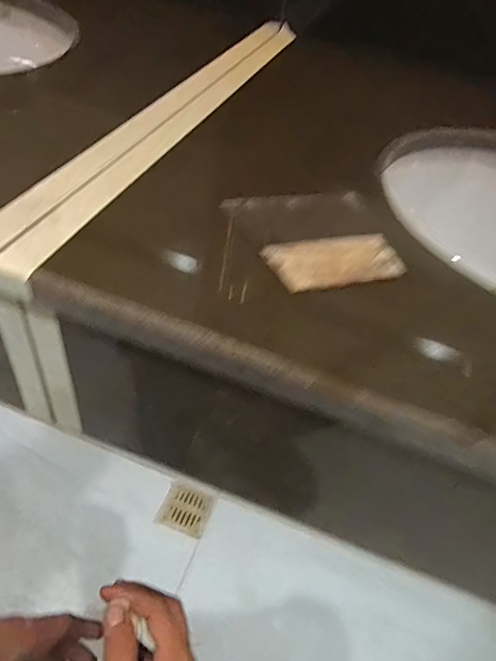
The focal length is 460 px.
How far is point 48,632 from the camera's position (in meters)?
0.372

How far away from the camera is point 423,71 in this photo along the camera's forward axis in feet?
2.164

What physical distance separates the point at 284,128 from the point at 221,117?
10.4 centimetres

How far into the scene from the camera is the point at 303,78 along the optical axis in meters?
0.714

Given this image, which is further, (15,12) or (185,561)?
(185,561)

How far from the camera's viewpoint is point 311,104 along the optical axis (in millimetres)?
734

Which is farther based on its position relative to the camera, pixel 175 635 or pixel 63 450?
pixel 63 450

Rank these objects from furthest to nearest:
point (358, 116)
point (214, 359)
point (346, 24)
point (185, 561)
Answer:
1. point (185, 561)
2. point (358, 116)
3. point (346, 24)
4. point (214, 359)

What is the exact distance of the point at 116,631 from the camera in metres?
0.337

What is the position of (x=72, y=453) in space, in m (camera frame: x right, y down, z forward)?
(-0.384, 0.269, 1.010)

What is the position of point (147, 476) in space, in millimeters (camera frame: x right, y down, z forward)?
(-218, 318, 1009)

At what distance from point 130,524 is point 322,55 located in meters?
0.926

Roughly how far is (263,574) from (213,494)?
0.634ft

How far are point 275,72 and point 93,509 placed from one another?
87.5 cm

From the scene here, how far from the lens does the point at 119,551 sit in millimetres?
926

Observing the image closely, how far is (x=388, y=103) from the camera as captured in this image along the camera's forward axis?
700mm

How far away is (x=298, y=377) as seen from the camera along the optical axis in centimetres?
24.6

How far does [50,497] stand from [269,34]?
92.4 cm

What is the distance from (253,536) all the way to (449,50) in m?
0.904

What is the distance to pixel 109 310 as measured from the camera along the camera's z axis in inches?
10.19

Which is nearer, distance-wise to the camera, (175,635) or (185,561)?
(175,635)

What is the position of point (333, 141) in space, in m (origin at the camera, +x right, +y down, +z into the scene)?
(0.140, -0.310, 0.758)

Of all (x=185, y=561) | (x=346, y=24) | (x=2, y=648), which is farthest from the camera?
(x=185, y=561)
